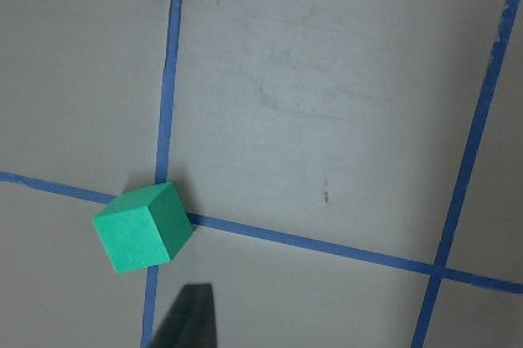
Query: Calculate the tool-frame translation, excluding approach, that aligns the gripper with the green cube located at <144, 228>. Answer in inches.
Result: left 6.7 / down 3.0
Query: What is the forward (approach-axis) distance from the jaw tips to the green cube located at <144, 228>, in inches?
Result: 10.5
